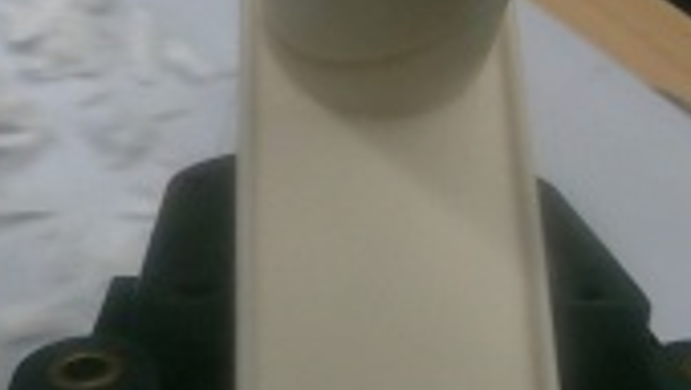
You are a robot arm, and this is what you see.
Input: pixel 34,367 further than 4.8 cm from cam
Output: yes
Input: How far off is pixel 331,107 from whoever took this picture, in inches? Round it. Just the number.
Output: 4
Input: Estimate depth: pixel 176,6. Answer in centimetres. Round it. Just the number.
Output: 32
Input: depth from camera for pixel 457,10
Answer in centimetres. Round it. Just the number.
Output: 9
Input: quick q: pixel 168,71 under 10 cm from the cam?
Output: no
